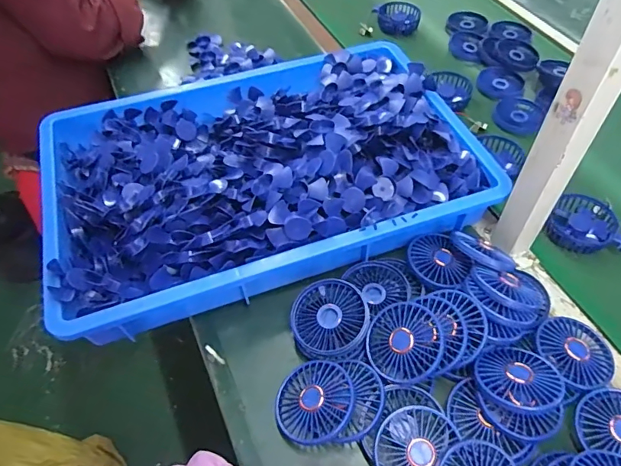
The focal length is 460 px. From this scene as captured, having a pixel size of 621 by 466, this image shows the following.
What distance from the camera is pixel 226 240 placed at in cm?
53.6

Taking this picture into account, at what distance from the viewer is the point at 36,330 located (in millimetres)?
1261

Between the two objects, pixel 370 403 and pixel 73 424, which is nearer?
pixel 370 403

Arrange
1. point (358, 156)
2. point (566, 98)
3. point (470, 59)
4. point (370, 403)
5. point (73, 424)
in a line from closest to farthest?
point (566, 98)
point (370, 403)
point (358, 156)
point (470, 59)
point (73, 424)

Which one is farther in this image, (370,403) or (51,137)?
(51,137)

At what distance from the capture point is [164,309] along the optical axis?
51.3 cm

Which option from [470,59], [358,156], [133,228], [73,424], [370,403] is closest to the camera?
[370,403]

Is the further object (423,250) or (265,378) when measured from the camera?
(423,250)

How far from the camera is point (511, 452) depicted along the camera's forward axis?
437mm

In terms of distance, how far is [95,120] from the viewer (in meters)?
0.688

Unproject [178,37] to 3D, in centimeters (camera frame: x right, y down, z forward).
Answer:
(-26.4, -39.1, 93.8)

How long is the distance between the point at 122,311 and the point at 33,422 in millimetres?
892

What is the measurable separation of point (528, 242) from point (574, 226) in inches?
3.25

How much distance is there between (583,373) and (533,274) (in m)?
0.138

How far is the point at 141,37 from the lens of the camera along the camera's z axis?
889 millimetres

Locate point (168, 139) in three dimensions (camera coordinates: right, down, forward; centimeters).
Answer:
(-20.9, -13.7, 68.4)

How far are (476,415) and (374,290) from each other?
0.179 m

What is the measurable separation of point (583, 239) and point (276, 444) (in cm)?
47.1

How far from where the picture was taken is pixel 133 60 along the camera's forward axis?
0.877 metres

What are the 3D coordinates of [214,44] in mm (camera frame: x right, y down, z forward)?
(-188, -368, 914)

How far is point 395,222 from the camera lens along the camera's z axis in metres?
0.543

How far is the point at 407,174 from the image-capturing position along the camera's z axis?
1.892 ft

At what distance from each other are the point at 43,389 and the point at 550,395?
1.208 metres
